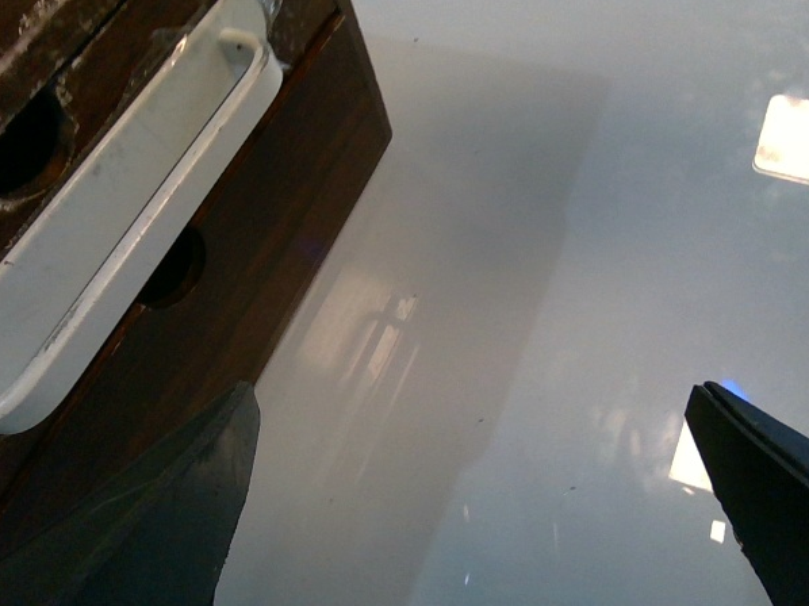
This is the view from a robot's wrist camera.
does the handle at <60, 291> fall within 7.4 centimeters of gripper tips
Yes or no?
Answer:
no
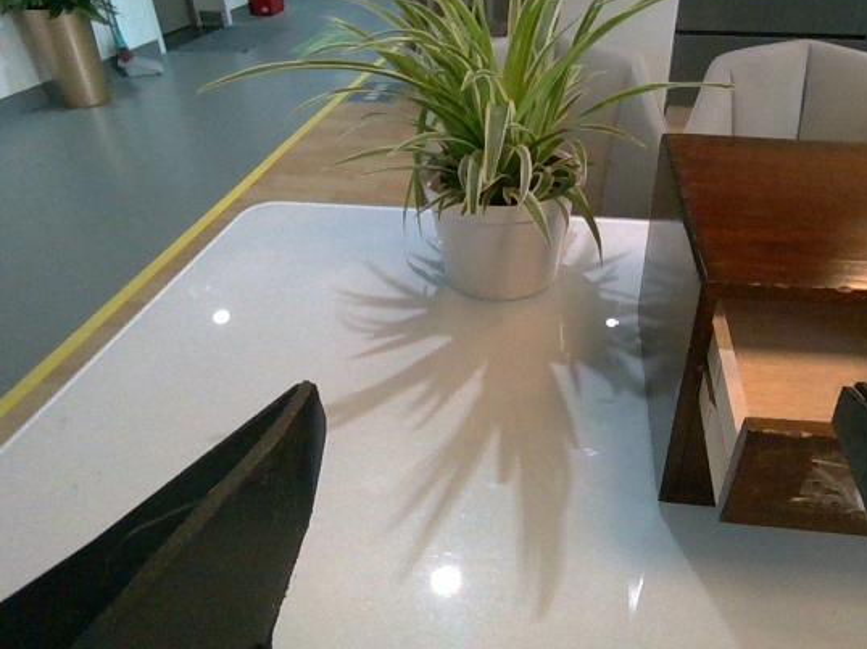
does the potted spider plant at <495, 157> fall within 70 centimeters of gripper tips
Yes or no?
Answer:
yes
